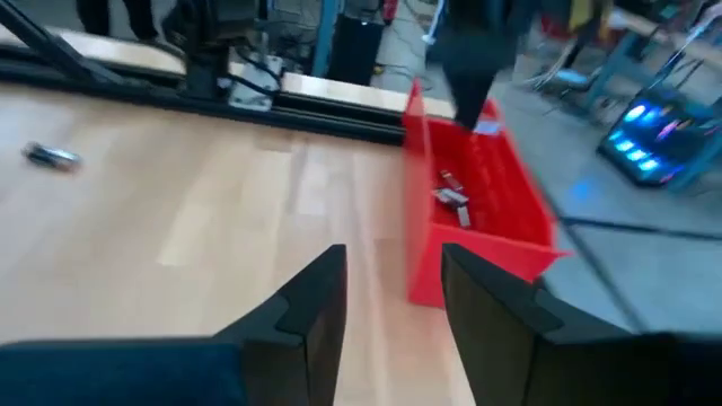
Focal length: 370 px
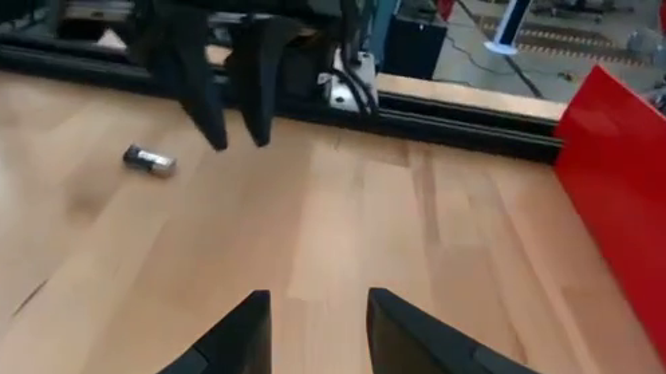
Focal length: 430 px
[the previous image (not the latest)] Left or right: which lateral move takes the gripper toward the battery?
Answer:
Left.
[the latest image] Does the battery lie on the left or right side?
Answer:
Left.
